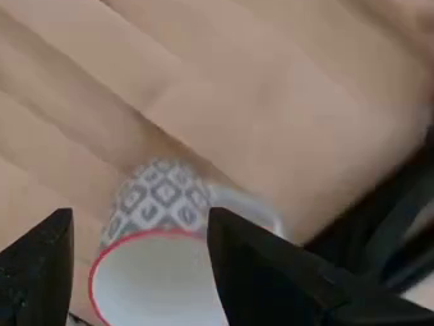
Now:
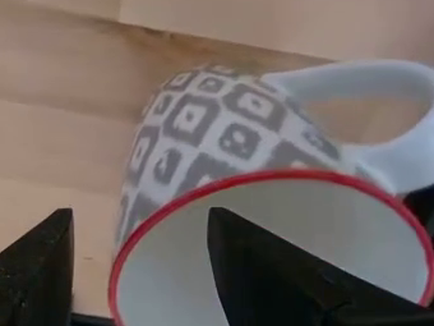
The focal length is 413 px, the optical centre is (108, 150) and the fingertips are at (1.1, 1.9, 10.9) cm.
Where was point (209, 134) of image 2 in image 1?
[174, 206]
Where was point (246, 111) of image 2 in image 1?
[194, 202]
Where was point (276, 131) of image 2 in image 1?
[204, 217]
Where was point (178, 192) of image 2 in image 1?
[153, 227]
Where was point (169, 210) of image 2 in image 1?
[146, 234]
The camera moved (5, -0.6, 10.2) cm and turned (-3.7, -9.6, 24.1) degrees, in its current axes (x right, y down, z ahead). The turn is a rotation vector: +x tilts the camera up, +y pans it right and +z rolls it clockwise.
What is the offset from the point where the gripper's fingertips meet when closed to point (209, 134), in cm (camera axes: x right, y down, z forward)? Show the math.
Match in image 1: (174, 206)
Lens distortion: small
Without the rotation = (174, 206) rotated by (3.7, 9.6, -24.1) degrees = (258, 134)
Shift in x = 258 - 209 = 49 px
Pixels from centre = 258 - 108 = 150 px
Depth = (focal length × move right - pixels from centre × move ahead) / shift = (413 × 5 - 150 × 10.2) / 49 = (2065 - 1530) / 49 = 535 / 49 = 10.9 cm
Right of the camera = (x - centre x) × depth / focal length = (209 - 108) × 10.9 / 413 = 2.7 cm
Down from the camera = (y - centre y) × depth / focal length = (134 - 150) × 10.9 / 413 = -0.4 cm
From the fingertips = (right, down, depth) - fingertips = (2.7, -0.4, 10.9) - (1.1, 1.9, 10.9) = (1.6, -2.3, 0.0) cm
Would closing now pinch that exact spot? no
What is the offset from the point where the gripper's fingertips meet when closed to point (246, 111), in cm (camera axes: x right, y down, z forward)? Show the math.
Match in image 1: (194, 202)
Lens distortion: small
Without the rotation = (194, 202) rotated by (3.7, 9.6, -24.1) degrees = (276, 121)
Shift in x = 276 - 246 = 30 px
Pixels from centre = 276 - 108 = 168 px
Depth = (focal length × move right - pixels from centre × move ahead) / shift = (413 × 5 - 168 × 10.2) / 30 = (2065 - 1713.6) / 30 = 351.4 / 30 = 11.7 cm
Right of the camera = (x - centre x) × depth / focal length = (246 - 108) × 11.7 / 413 = 3.9 cm
Down from the camera = (y - centre y) × depth / focal length = (111 - 150) × 11.7 / 413 = -1.1 cm
From the fingertips = (right, down, depth) - fingertips = (3.9, -1.1, 11.7) - (1.1, 1.9, 10.9) = (2.8, -3.0, 0.8) cm
Would closing now pinch that exact spot? no
